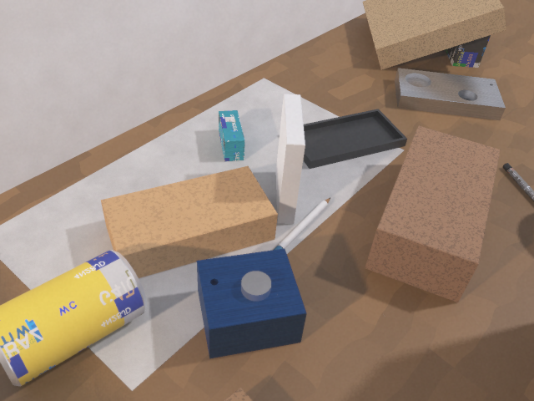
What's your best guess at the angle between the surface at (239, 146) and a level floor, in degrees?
90

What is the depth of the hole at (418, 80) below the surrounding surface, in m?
0.007

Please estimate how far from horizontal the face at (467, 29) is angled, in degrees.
90

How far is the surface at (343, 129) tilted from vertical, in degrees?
90

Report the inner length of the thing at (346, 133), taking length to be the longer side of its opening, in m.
0.137

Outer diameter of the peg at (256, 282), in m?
0.027

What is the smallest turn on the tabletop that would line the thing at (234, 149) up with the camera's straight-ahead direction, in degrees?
14

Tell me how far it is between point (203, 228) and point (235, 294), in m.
0.091

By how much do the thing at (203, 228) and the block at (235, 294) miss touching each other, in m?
0.035

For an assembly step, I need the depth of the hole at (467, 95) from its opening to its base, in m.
0.013

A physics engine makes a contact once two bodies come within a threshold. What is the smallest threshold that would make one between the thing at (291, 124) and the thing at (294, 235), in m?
0.006

